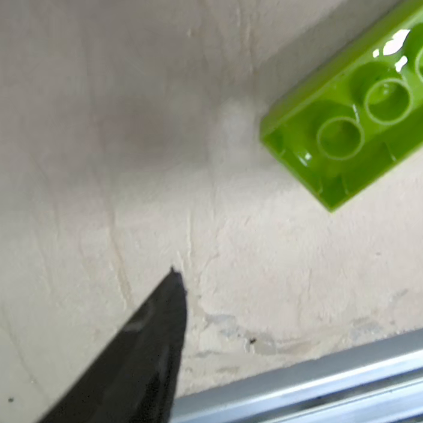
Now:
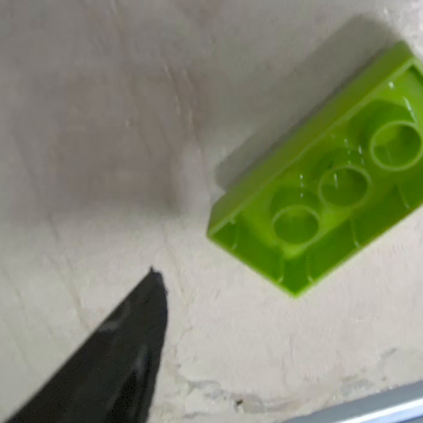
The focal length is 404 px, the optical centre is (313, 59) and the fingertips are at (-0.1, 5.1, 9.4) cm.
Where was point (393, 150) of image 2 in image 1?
out of view
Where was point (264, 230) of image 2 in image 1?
[308, 144]
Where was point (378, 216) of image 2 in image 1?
[414, 134]
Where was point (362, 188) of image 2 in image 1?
[403, 103]
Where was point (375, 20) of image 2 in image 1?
out of view
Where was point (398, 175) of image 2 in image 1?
out of view
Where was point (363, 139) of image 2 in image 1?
[410, 54]
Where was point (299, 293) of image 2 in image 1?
[334, 208]
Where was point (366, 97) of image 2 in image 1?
[417, 12]
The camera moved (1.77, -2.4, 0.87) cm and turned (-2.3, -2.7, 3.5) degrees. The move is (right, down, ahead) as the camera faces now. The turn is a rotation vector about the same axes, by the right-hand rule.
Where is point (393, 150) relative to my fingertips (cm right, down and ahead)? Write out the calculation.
Match in image 1: out of view, so can't triangulate
Estimated depth: about 9.8 cm
Right of the camera = (x - centre x) * depth / focal length = (393 - 313) * 9.8 / 404 = 1.9 cm
Down from the camera = (y - centre y) * depth / focal length = (150 - 59) * 9.8 / 404 = 2.2 cm
Offset = (right, down, depth) - fingertips = (1.9, 2.2, 9.8) - (-0.1, 5.1, 9.4) = (2.0, -2.9, 0.4) cm
Between the fingers? no
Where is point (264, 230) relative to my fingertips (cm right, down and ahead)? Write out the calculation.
Match in image 1: (308, 144)
Lens distortion: small
With the camera's turn undone = (308, 144) rotated by (2.3, 2.7, -3.5) degrees = (332, 127)
Shift in y = 127 - 230 = -103 px
Pixels from centre = 127 - 59 = 68 px
Depth = (focal length * move down - pixels from centre * move ahead) / shift = (404 * (-2.4) - 68 * 0.87) / (-103) = (-969.6 - 59.16) / (-103) = -1028.76 / (-103) = 10.0 cm
Right of the camera: about -1.2 cm
Down from the camera: about 4.0 cm
Offset = (right, down, depth) - fingertips = (-1.2, 4.0, 10.0) - (-0.1, 5.1, 9.4) = (-1.1, -1.1, 0.6) cm
Between the fingers? maybe
